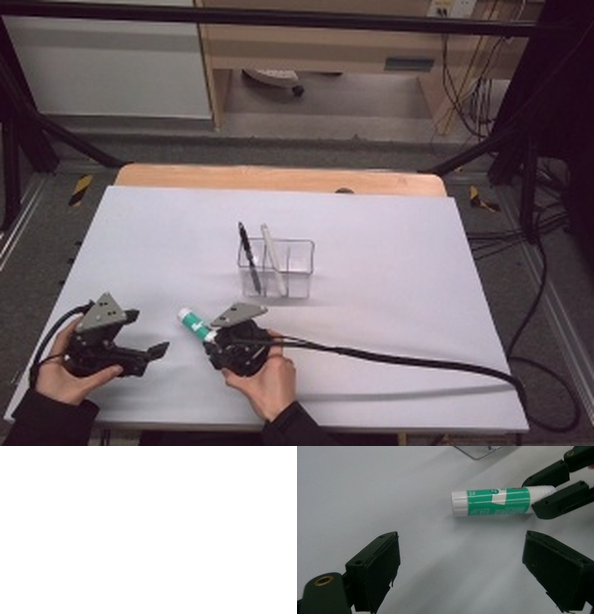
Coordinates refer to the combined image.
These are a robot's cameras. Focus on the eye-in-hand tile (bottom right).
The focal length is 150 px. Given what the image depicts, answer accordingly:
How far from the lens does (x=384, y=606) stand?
0.124 meters

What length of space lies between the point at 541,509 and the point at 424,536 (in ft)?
0.370

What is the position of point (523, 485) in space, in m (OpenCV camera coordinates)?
(0.084, -0.048, 0.163)

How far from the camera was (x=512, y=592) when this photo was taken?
132 mm

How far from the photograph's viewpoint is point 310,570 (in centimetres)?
13.7

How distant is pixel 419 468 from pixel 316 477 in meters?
0.136

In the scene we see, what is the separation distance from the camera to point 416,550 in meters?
0.150

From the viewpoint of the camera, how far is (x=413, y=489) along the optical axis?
0.632ft

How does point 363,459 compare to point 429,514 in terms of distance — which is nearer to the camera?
point 429,514

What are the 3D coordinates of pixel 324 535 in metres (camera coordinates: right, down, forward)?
(-0.125, 0.005, 0.156)

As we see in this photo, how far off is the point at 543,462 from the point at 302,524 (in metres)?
0.325

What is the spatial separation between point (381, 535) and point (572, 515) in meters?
0.208

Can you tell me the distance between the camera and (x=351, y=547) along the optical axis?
150 mm

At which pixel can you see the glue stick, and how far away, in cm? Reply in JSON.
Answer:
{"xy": [493, 502], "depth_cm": 14.2}

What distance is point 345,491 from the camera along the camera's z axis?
7.42 inches

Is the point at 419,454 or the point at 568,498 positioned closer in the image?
the point at 568,498

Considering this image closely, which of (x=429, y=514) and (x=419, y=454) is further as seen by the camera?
(x=419, y=454)

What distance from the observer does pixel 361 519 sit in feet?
0.548
